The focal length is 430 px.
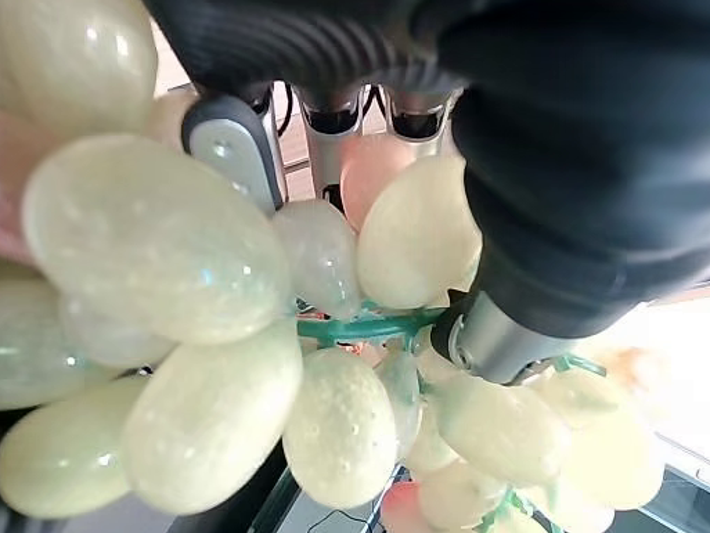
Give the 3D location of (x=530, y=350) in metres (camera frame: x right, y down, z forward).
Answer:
(0.034, 0.016, 0.082)

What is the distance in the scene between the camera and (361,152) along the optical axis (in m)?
0.137

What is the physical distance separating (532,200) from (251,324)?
55 mm

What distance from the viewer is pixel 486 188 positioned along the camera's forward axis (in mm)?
65

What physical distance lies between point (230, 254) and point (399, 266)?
0.039m

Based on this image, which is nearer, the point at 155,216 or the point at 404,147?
the point at 155,216

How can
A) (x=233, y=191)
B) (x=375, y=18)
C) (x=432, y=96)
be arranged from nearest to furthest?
(x=375, y=18) < (x=233, y=191) < (x=432, y=96)

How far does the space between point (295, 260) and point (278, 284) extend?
0.40 inches

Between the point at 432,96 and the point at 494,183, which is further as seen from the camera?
the point at 432,96

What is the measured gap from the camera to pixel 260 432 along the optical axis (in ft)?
0.289

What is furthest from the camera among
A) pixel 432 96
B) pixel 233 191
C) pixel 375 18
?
pixel 432 96

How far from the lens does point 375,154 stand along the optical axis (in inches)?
5.33

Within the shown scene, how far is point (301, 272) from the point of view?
0.321 ft

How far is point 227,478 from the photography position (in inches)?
3.43

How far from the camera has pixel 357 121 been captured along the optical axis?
0.147m

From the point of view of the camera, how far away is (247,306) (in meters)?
0.083

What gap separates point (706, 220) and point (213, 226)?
7.2 centimetres

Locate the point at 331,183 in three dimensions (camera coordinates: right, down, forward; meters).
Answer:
(-0.008, -0.028, 0.152)

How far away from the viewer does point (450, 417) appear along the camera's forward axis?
0.105 meters

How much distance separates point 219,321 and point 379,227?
4.1cm

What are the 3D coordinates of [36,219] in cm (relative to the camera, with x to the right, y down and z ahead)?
(-4.9, -0.7, 7.1)

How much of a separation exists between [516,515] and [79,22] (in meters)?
0.162

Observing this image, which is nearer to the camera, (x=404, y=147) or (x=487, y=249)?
(x=487, y=249)
